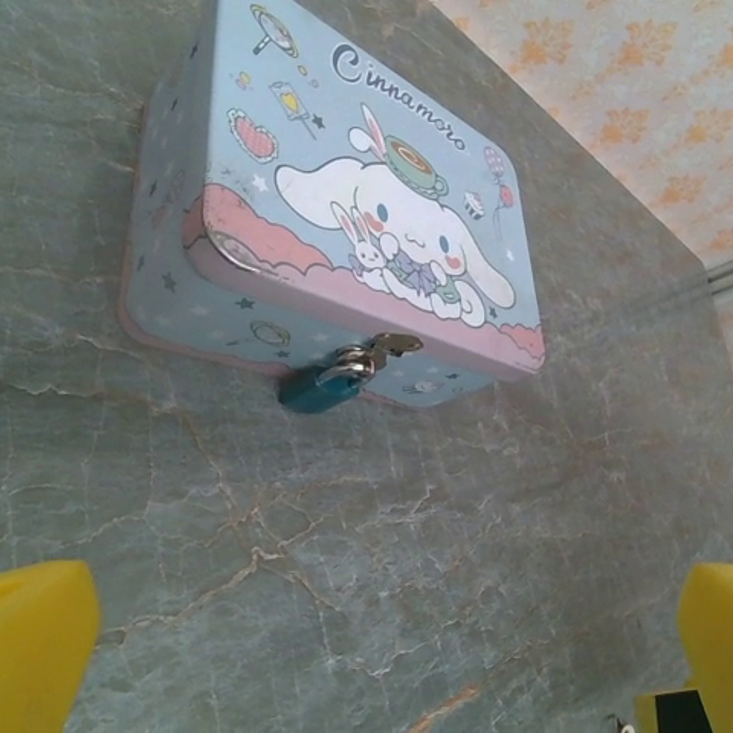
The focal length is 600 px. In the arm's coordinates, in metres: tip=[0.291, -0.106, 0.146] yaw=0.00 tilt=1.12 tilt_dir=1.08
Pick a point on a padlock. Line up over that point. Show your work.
Padlock: at (313, 390)
Spot straight below the gripper: (79, 629)
Error right in the image ≈ 0.067 m
Error up in the image ≈ 0.094 m
Image right, in the arm's axes = (cos(yaw), sin(yaw)) = (cos(0.00), sin(0.00)) = (1.000, 0.000)
Image up, in the arm's axes = (-sin(yaw), cos(yaw)) = (0.000, 1.000)
Move = error right · image right + error up · image up = 0.067 · (1.000, 0.000) + 0.094 · (0.000, 1.000) = (0.067, 0.094) m
Target = tip + move = (0.291, -0.106) + (0.067, 0.094) = (0.358, -0.012) m
Length of the move = √(0.067² + 0.094²) = 0.115 m
Lined up to begin with (within 0.02 m)? 0.115 ≥ 0.02, so no
